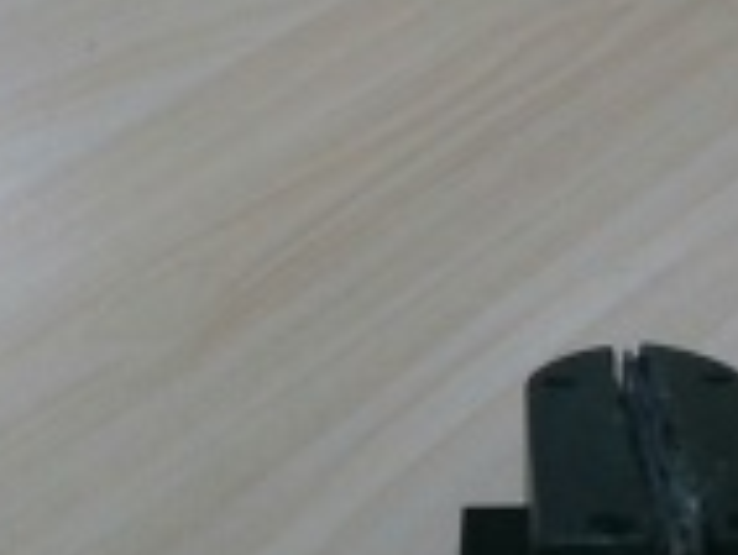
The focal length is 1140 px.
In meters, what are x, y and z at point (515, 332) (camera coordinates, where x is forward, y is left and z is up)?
(0.242, -0.032, -0.012)

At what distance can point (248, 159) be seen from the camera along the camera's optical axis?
0.926 feet

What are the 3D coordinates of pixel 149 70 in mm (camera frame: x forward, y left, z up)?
(306, 54, 52)

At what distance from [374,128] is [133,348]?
0.08 meters

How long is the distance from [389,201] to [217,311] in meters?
0.05

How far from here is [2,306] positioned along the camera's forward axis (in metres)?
0.27

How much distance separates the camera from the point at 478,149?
0.903 ft

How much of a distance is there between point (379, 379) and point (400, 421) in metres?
0.01

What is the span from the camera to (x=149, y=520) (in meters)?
0.23

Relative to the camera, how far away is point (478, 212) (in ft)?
0.86

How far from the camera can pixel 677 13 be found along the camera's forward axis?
0.966 feet

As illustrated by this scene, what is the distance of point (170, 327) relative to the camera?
25.6 cm

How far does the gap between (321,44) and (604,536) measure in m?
0.24

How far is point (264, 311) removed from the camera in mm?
255

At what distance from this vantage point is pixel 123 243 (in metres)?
0.27

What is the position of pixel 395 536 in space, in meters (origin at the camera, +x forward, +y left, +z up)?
(0.218, -0.006, -0.050)
